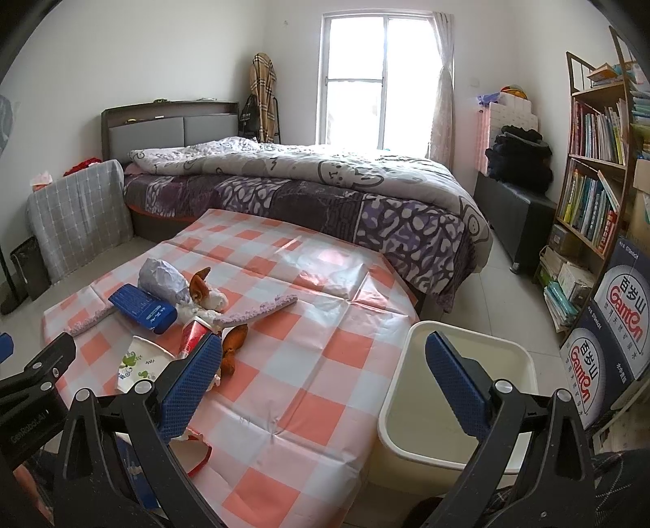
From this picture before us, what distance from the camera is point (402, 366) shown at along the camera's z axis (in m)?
0.288

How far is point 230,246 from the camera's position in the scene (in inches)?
21.29

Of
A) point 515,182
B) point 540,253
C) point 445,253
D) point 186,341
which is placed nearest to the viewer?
point 186,341

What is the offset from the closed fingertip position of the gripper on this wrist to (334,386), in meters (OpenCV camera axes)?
(0.009, 0.102, 0.137)

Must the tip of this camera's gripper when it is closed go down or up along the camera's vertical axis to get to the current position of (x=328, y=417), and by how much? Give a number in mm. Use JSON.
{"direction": "down", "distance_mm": 122}

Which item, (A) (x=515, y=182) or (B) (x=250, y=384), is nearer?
(B) (x=250, y=384)

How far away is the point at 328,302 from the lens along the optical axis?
39.8cm

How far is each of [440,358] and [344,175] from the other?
26.63 inches

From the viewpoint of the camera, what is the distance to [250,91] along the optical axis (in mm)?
2228

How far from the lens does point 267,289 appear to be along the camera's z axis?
1.395 ft

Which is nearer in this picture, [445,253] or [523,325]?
[445,253]

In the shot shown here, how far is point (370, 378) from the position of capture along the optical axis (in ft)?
0.904

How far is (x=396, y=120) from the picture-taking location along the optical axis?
222.2 cm

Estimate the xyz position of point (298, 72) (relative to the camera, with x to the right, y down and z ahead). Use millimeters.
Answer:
(-309, -2213, 2220)

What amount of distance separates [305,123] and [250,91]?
76.5cm

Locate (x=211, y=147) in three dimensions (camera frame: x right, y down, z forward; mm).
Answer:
(-855, -891, 1590)

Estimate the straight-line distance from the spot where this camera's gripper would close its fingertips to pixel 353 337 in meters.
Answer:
0.218

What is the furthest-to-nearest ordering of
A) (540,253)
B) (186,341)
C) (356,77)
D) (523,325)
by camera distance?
(356,77), (540,253), (523,325), (186,341)

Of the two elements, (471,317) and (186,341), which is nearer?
(186,341)

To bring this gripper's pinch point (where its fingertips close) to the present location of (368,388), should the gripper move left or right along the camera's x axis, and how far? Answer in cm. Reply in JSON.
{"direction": "right", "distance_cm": 4.8}

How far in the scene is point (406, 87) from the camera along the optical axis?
1.993 meters

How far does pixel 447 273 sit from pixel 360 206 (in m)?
0.271

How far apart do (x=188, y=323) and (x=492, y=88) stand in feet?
9.240

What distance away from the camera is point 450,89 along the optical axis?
1715 millimetres

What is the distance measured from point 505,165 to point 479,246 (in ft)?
3.852

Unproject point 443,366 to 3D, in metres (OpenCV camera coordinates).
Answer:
(0.048, 0.041, 0.088)

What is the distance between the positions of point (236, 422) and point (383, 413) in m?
0.155
